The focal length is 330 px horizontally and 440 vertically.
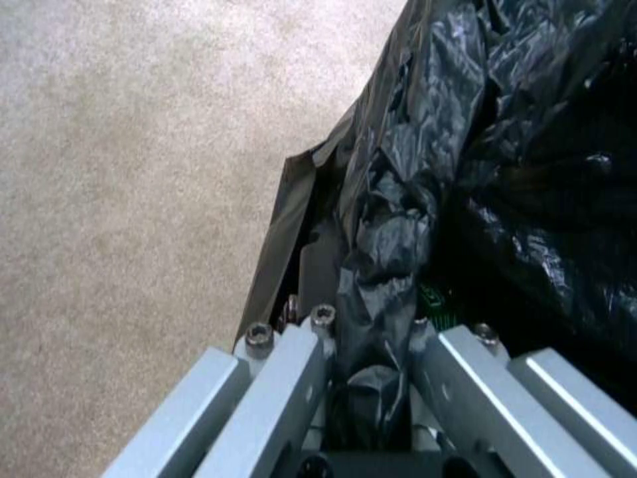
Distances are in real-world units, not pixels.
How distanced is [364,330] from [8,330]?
414 mm

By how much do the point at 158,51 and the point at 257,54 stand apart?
19.1 cm

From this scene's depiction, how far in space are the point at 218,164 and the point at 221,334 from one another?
217 millimetres

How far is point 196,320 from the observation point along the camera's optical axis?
0.397m

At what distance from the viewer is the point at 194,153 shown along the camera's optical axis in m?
0.513

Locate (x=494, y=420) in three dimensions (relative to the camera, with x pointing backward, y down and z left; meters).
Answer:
(-0.084, 0.037, -0.046)

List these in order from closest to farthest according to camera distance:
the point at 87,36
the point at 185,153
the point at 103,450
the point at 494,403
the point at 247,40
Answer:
the point at 494,403 < the point at 103,450 < the point at 185,153 < the point at 87,36 < the point at 247,40

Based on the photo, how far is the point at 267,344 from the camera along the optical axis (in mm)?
113

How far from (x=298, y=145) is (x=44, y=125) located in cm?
38.1

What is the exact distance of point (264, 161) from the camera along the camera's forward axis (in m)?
0.548

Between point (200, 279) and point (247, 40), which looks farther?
point (247, 40)

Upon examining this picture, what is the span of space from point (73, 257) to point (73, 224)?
0.125ft

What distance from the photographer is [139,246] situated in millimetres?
419

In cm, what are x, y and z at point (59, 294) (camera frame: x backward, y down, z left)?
(-36.6, 5.2, 30.0)

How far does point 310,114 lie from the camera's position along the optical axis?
63.8cm

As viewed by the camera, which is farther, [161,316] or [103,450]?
[161,316]

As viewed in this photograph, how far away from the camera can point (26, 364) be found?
0.328 meters

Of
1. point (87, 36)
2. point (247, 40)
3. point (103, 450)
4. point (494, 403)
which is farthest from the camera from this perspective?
point (247, 40)

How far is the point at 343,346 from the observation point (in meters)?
0.115

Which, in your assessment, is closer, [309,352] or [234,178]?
[309,352]

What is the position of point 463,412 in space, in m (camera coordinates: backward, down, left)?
(-0.096, 0.040, -0.043)

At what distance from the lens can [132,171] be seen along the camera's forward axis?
465 mm
